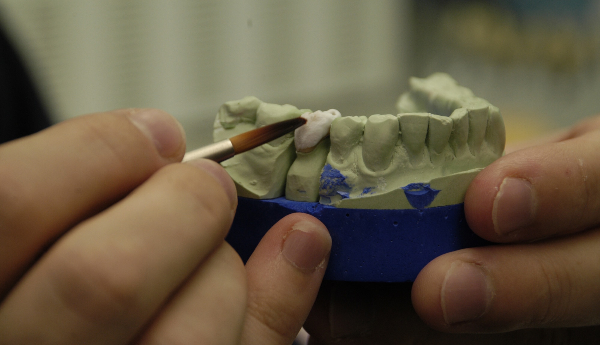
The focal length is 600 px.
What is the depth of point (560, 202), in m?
0.11
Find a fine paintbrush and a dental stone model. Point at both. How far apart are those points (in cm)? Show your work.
Fine paintbrush: pixel (244, 141), depth ~ 11.8 cm
Dental stone model: pixel (369, 150), depth ~ 12.6 cm
Offset across the image ~ 2.5 cm
Depth offset = 12.6 - 11.8 = 0.8 cm
Straight-line distance = sqrt(offset across the image**2 + depth offset**2) = sqrt(2.5**2 + 0.8**2) = 2.6 cm
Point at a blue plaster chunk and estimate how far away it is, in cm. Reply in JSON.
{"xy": [363, 236], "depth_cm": 12.2}
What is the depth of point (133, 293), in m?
0.09
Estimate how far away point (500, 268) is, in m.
0.12
